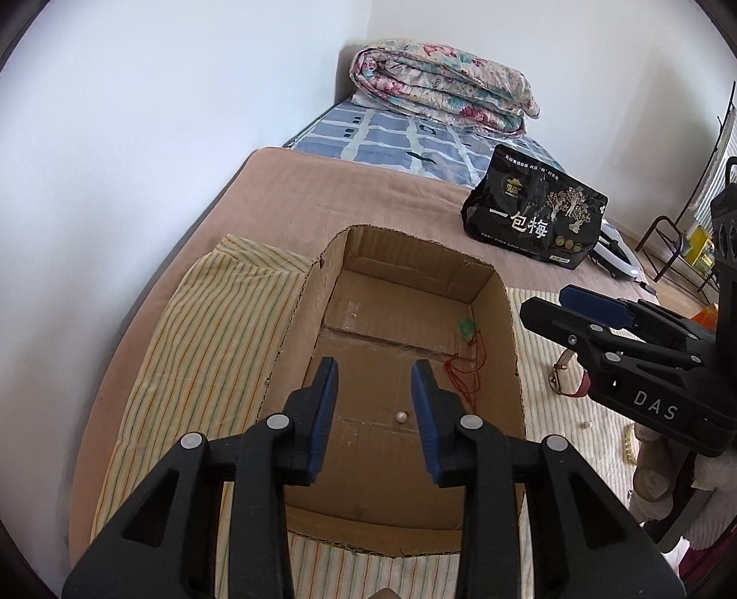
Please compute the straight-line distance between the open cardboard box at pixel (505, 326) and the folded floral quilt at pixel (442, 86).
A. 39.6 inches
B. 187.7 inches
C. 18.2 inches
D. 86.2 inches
A
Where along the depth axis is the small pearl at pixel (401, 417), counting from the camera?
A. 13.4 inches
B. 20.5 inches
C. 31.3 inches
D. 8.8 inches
D
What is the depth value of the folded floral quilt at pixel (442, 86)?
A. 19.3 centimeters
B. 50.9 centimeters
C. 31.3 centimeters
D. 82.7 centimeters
D
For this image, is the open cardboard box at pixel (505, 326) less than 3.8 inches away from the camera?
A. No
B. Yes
A
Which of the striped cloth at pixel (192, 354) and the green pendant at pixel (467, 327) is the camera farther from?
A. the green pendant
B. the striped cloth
A
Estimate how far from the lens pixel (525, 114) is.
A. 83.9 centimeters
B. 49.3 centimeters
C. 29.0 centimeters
A
